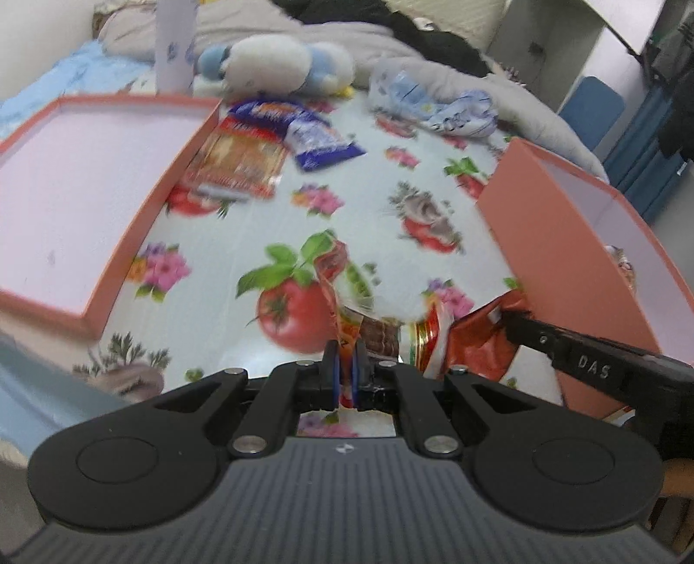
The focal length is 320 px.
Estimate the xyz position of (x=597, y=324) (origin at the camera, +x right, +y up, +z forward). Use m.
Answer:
(0.230, -0.048, 0.228)

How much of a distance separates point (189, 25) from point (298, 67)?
0.181m

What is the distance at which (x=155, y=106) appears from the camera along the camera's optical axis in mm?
364

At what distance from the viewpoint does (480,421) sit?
67mm

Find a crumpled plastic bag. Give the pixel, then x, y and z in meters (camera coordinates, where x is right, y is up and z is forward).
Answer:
(437, 107), at (0.182, 0.328, 0.570)

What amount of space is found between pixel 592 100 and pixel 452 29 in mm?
933

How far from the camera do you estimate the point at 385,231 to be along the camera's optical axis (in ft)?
1.114

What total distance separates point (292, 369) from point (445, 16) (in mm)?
2115

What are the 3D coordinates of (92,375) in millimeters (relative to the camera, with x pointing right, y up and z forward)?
(-168, -69, 158)

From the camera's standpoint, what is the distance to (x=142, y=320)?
20.1 centimetres

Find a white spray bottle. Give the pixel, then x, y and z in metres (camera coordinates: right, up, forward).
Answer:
(173, 39), at (-0.227, 0.305, 0.296)

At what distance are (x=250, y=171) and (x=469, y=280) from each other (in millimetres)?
263

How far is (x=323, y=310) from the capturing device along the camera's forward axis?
254 millimetres

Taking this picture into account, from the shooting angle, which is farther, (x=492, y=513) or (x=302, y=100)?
(x=302, y=100)

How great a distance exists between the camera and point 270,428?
0.066 metres

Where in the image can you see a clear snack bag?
(369, 321)

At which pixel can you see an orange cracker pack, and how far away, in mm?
(238,165), 334 mm

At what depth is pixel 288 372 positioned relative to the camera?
0.100 m

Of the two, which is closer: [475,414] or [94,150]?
[475,414]

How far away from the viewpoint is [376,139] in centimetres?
46.5

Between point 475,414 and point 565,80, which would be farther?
point 565,80

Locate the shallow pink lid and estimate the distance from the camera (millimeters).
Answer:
(87, 182), 262 millimeters

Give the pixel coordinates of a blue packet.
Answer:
(321, 139)
